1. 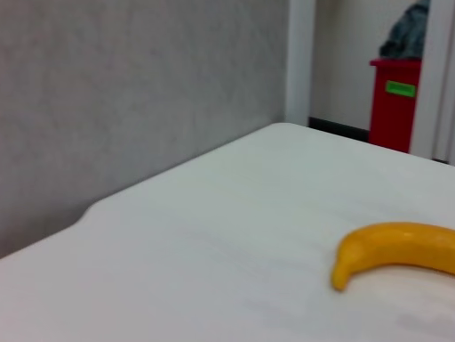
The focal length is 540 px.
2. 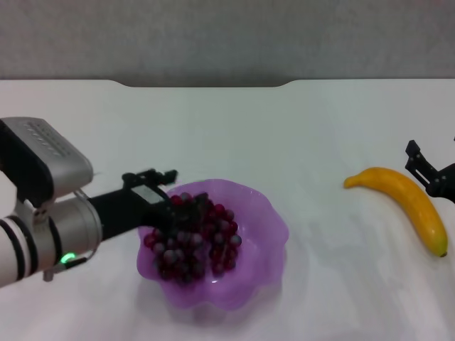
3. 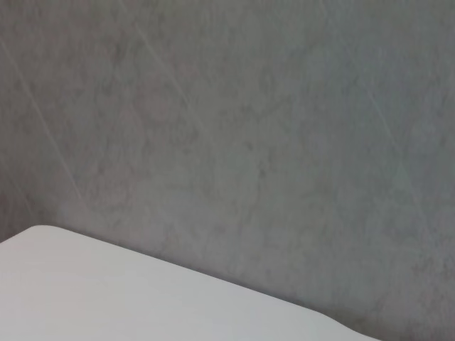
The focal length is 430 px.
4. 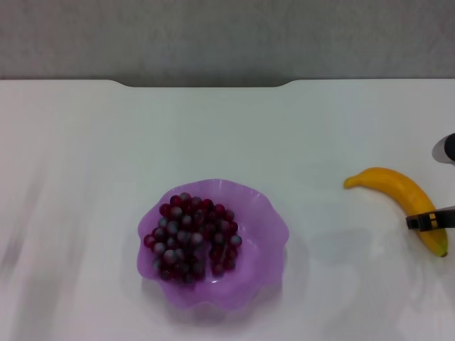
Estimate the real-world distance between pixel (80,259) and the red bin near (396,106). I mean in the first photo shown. It's about 148.2 centimeters.
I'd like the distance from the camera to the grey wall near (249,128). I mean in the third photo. About 50.0 centimeters.
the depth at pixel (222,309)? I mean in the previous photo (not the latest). Somewhere near 48.0 centimeters.
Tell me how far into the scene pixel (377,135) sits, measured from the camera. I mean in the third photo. Depth: 49.5 centimeters.
